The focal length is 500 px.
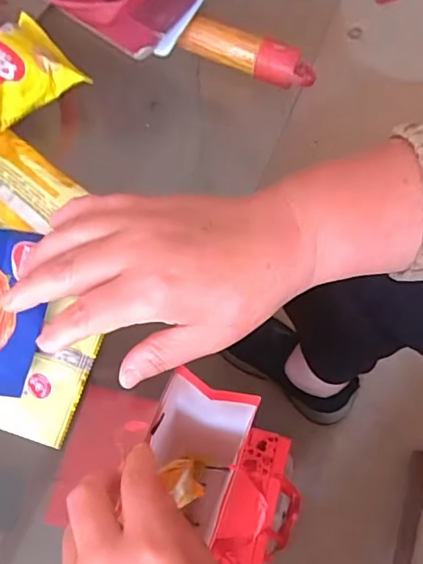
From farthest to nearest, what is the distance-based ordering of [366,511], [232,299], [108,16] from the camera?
[366,511]
[108,16]
[232,299]

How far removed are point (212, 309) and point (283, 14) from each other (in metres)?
0.928

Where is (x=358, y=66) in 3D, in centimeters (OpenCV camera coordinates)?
(28.4, -39.0, 115.9)

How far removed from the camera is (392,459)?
2.596 ft

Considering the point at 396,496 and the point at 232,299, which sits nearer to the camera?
the point at 232,299

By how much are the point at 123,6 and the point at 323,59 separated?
0.814 meters

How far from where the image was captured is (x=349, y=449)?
803 millimetres

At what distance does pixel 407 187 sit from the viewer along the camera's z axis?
0.297m

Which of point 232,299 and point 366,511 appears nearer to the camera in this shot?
point 232,299

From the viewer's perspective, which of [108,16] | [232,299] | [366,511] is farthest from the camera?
[366,511]

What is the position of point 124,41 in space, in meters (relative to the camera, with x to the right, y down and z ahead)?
(-0.065, -0.162, 0.420)

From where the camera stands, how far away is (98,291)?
0.271 metres

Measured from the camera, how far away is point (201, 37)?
0.450 meters

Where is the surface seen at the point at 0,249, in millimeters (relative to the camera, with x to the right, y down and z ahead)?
(-142, -16, 346)

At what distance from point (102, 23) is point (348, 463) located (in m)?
0.685

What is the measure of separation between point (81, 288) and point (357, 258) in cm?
15.7

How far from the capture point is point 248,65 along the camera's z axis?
45.3 centimetres

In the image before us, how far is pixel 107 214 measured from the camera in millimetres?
301

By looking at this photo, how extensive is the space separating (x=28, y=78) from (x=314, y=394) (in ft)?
1.795

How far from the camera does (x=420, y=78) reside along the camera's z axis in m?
1.166

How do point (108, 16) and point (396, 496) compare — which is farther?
point (396, 496)

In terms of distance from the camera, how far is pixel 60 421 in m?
0.311
